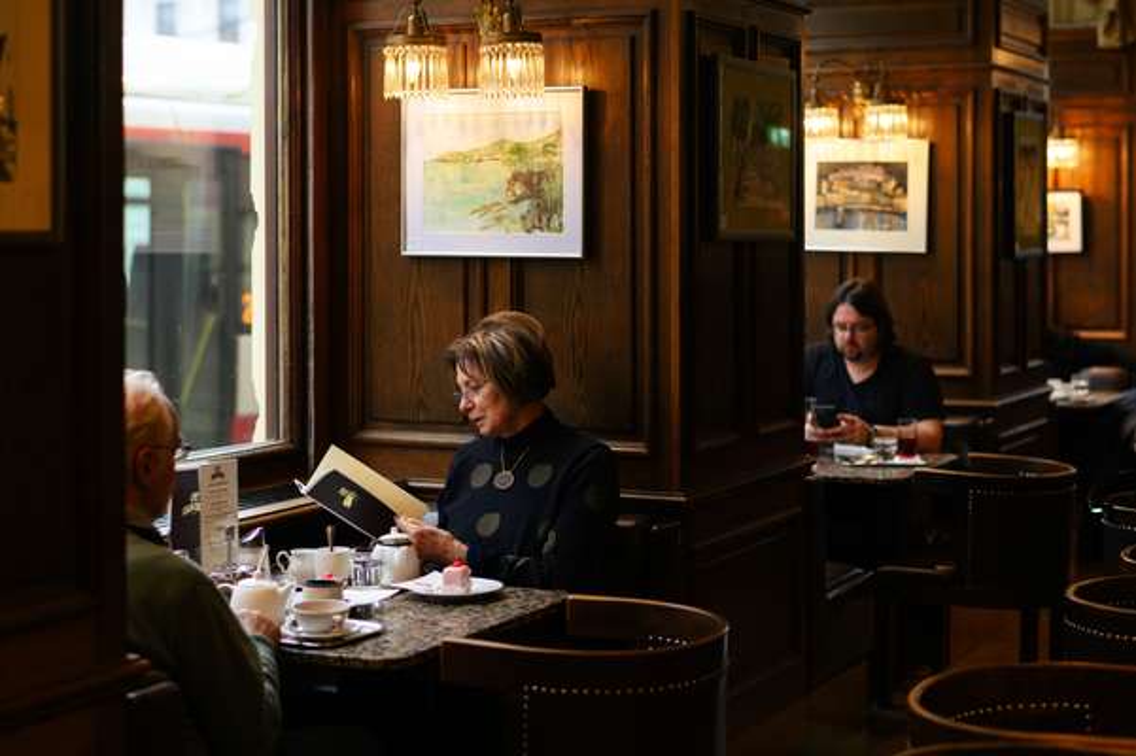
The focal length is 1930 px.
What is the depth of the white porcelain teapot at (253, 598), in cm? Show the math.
Edge pixels: (225, 592), (289, 591)
True size ≈ 14.2 cm
Size in the image = sqrt((289 - 225)^2 + (592 - 591)^2) = 64 px
Distance from the camera = focal length * true size / size in the image = 1930 * 14.2 / 64 = 428.2 cm
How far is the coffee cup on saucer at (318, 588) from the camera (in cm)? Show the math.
Edge pixels: (298, 589), (343, 588)
True size ≈ 10.5 cm
Size in the image = sqrt((343 - 298)^2 + (589 - 588)^2) = 45 px
Distance from the camera = focal length * true size / size in the image = 1930 * 10.5 / 45 = 450.3 cm
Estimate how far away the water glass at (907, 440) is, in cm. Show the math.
Edge pixels: (907, 417), (907, 455)
True size ≈ 14.9 cm
Size in the image = 455 - 417 = 38 px
Distance from the camera = focal length * true size / size in the image = 1930 * 14.9 / 38 = 756.8 cm
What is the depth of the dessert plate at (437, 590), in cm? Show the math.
Edge pixels: (403, 582), (496, 596)
True size ≈ 23.1 cm
Size in the image = sqrt((496 - 403)^2 + (596 - 582)^2) = 94 px
Distance from the camera = focal length * true size / size in the image = 1930 * 23.1 / 94 = 474.3 cm
